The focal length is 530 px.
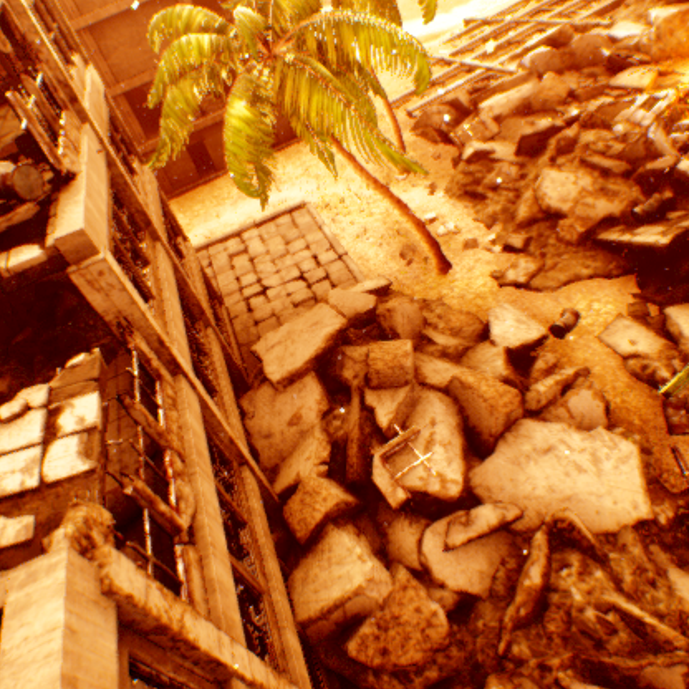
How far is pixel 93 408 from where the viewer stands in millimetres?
5613

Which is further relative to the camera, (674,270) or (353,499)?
(674,270)

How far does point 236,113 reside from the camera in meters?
13.9

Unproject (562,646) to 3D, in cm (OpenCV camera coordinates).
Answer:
(401, 560, 1001)

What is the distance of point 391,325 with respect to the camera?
15.4 meters

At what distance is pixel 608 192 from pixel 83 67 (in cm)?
1661

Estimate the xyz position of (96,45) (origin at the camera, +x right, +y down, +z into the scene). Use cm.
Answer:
(-1191, -1433, 2490)

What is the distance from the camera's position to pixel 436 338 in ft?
52.6

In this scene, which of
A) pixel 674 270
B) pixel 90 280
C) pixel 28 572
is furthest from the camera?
pixel 674 270

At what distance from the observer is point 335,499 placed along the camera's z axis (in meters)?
11.7

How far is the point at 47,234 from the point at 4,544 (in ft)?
17.0

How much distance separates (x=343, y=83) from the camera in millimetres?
14852

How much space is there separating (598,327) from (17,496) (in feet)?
50.6

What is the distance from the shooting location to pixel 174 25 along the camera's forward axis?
1475 cm

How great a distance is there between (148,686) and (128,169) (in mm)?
12550

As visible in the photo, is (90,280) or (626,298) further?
(626,298)

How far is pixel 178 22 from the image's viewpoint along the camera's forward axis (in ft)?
48.1

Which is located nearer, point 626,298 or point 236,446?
point 236,446

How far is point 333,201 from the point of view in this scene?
81.9 ft

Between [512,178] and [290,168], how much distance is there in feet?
42.6

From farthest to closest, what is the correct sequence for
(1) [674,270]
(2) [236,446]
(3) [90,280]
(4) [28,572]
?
(1) [674,270]
(2) [236,446]
(3) [90,280]
(4) [28,572]

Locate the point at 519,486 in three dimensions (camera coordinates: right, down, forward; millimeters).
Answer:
(3996, 3265, 12411)

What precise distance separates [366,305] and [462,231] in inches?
216
